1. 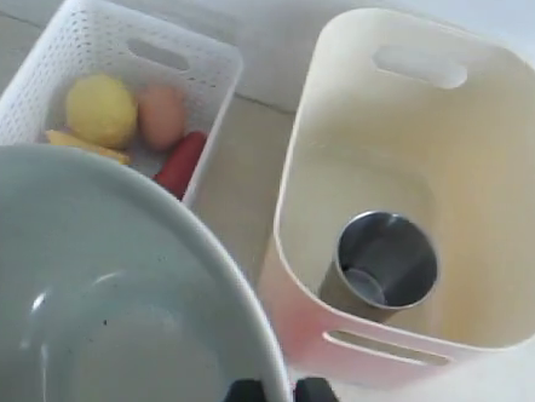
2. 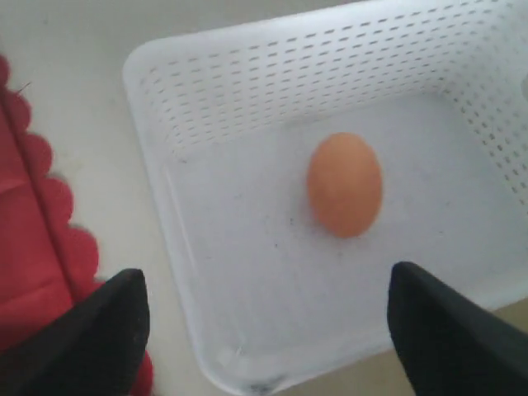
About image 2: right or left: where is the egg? right
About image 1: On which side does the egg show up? left
